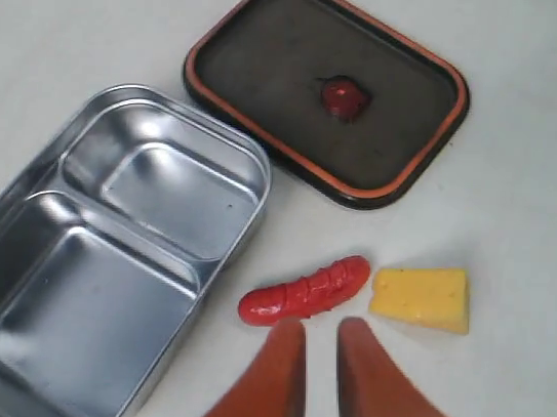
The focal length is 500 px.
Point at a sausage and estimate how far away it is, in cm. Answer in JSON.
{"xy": [304, 297], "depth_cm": 33.5}
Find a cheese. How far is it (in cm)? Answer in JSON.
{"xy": [425, 297], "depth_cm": 33.0}
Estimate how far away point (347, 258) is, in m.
0.354
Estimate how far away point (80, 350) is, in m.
0.350
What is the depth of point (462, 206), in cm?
38.7
